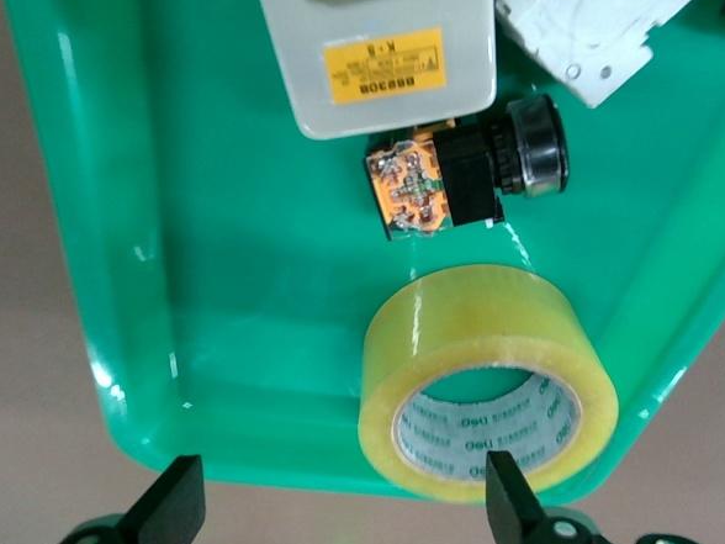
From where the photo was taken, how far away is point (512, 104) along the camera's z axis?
0.516 ft

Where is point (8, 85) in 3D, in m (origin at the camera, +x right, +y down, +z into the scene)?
(-0.128, -0.067, 0.177)

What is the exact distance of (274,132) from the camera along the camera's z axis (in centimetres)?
18.1

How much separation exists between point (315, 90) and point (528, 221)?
114 mm

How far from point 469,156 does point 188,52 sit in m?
0.103

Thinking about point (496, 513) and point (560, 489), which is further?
point (560, 489)

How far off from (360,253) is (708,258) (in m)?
0.146

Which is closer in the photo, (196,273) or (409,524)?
(196,273)

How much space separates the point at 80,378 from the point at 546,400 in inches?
9.69

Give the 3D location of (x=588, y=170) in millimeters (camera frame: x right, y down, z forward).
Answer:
(89, -40, 186)

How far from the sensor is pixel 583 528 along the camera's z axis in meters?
0.102

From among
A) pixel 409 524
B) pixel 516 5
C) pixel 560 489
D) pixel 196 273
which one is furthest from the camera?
pixel 409 524

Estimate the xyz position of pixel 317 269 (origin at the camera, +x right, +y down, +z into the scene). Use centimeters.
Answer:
(-2.0, -0.1, 21.6)

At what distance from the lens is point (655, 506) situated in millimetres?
320

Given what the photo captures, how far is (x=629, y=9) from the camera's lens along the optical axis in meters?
0.127

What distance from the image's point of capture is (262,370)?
9.97 inches

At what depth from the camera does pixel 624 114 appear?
0.567 ft

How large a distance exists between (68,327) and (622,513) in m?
0.370

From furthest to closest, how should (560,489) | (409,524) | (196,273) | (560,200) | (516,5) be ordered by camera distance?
(409,524)
(560,489)
(196,273)
(560,200)
(516,5)

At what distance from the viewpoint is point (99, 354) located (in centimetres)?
20.9

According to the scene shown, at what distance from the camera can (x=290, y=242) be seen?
20.8 cm

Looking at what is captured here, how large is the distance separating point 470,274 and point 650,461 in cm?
19.9

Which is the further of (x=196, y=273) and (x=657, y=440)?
(x=657, y=440)
